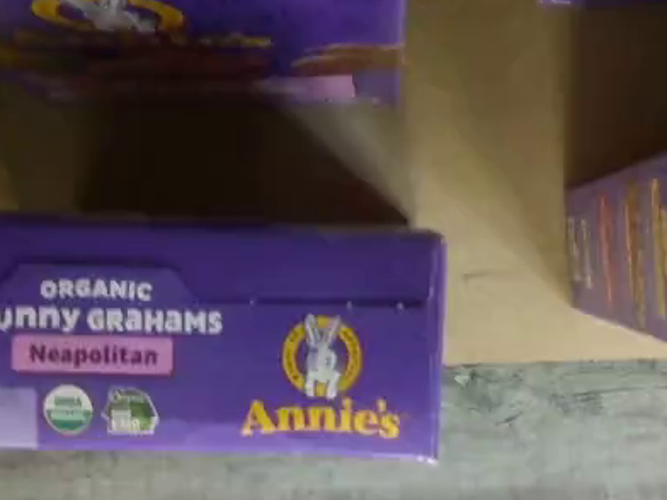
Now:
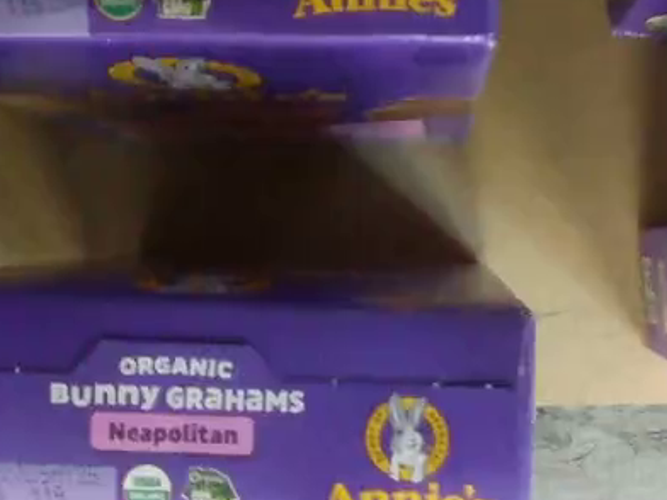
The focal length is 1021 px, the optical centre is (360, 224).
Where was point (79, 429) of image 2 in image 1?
[0, 351]
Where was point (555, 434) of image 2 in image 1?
[486, 397]
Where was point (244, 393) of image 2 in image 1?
[163, 314]
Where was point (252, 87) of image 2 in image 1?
[176, 28]
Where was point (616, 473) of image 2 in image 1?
[545, 434]
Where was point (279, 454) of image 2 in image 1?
[198, 374]
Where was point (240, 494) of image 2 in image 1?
[160, 412]
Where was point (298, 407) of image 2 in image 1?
[216, 327]
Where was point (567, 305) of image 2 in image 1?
[495, 265]
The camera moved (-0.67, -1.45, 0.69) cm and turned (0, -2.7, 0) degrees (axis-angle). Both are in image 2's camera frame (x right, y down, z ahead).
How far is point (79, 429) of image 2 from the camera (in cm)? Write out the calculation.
Match in image 1: (0, 351)
Lens distortion: small
With the camera's turn undone = (0, 351) rotated by (0, 2.7, 0) degrees = (53, 349)
Shift in y = 349 - 429 = -80 px
Pixels from centre = 349 - 224 = 125 px
Depth = (focal length × move down - pixels from centre × move ahead) / shift = (1021 × (-1.45) - 125 × 0.69) / (-80) = (-1480.45 - 86.25) / (-80) = -1566.7 / (-80) = 19.6 cm
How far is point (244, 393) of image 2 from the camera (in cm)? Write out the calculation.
Match in image 1: (163, 314)
Lens distortion: small
With the camera's turn undone = (163, 314) rotated by (0, 2.7, 0) degrees = (212, 313)
Shift in y = 313 - 393 = -80 px
Pixels from centre = 313 - 224 = 89 px
Depth = (focal length × move down - pixels from centre × move ahead) / shift = (1021 × (-1.45) - 89 × 0.69) / (-80) = (-1480.45 - 61.41) / (-80) = -1541.86 / (-80) = 19.3 cm
